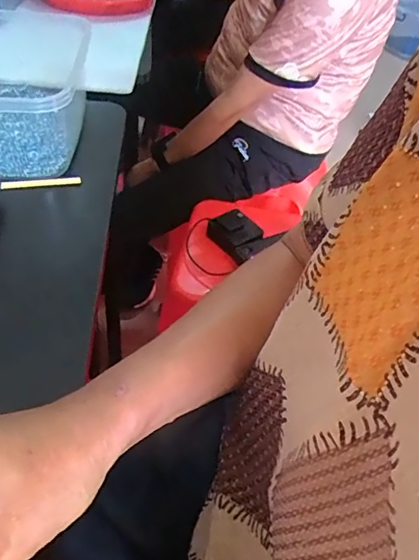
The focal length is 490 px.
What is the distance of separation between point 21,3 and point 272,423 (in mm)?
900

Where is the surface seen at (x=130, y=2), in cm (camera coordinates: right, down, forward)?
(-14.7, -51.5, 88.5)

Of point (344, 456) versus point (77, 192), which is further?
point (77, 192)

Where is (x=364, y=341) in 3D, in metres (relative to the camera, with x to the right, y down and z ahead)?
(0.067, 0.026, 0.210)

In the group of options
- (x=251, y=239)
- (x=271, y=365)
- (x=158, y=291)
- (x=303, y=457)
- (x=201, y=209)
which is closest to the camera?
(x=303, y=457)

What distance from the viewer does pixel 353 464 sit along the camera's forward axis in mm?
216

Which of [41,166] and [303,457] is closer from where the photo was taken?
[303,457]

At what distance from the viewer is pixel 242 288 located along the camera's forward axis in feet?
1.14

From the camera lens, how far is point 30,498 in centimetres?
21.5

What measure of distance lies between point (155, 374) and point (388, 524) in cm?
13.2

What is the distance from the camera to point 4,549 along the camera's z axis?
21.3 cm

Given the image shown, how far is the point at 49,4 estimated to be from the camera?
0.83 m

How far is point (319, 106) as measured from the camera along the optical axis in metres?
0.93

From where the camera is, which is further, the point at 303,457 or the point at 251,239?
the point at 251,239

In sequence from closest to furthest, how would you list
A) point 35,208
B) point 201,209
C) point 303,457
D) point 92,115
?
point 303,457 < point 35,208 < point 92,115 < point 201,209

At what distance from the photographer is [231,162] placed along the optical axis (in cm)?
97.0

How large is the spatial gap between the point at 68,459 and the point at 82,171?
13.12 inches

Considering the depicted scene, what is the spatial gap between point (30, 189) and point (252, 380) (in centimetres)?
29.9

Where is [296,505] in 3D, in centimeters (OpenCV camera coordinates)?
(4.2, 10.9, 24.0)

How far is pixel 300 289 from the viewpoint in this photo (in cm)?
28.3

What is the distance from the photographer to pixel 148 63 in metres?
0.74

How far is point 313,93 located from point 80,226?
0.63 metres

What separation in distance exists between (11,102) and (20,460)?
0.31 metres
